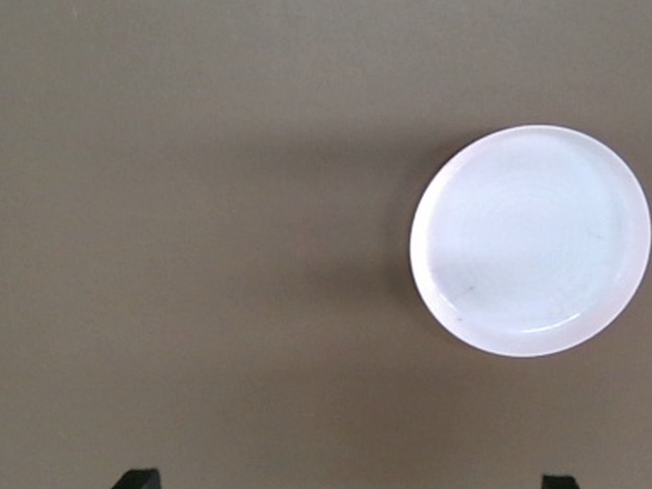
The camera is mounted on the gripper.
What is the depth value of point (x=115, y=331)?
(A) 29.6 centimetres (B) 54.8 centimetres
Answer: B
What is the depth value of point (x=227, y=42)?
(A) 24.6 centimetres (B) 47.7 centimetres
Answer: B
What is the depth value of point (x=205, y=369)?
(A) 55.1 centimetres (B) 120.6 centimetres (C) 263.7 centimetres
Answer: A
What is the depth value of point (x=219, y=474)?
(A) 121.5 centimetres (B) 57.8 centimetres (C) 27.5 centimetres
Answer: B
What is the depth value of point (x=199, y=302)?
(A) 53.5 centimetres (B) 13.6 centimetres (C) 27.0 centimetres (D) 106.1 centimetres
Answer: A
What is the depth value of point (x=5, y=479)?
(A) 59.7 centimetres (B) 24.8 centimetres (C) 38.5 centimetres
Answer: A
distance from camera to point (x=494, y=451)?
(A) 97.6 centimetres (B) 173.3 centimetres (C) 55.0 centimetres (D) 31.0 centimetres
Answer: C
